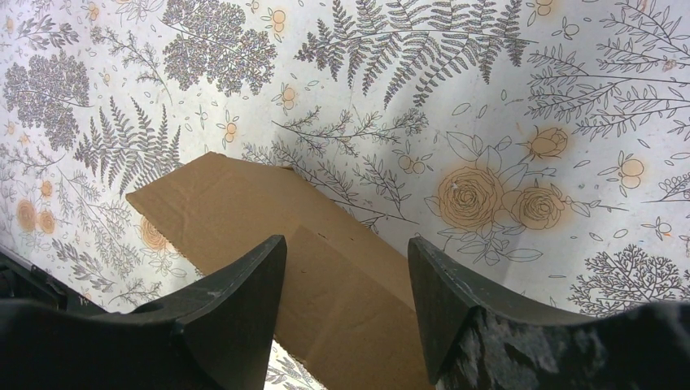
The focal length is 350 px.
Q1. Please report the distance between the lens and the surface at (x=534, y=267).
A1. approximately 218 mm

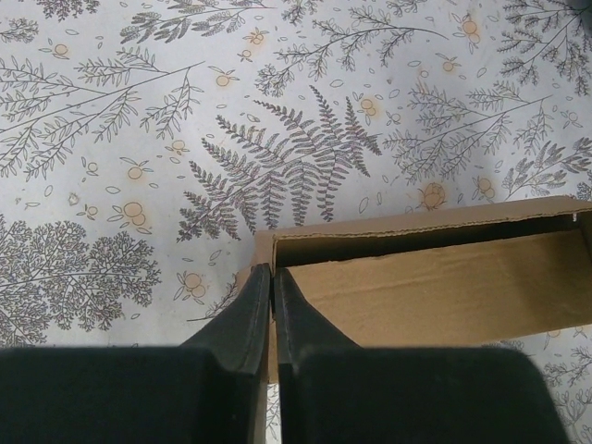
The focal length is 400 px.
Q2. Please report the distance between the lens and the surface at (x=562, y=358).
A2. approximately 302 mm

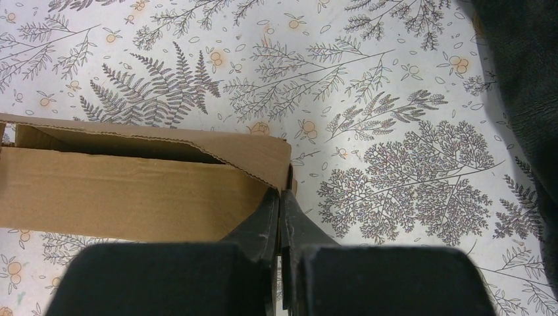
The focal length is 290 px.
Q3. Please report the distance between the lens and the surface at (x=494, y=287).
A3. approximately 233 mm

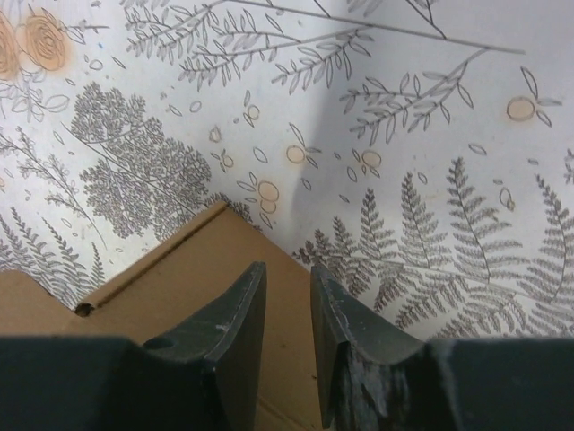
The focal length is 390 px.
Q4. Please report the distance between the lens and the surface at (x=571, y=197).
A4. approximately 140 mm

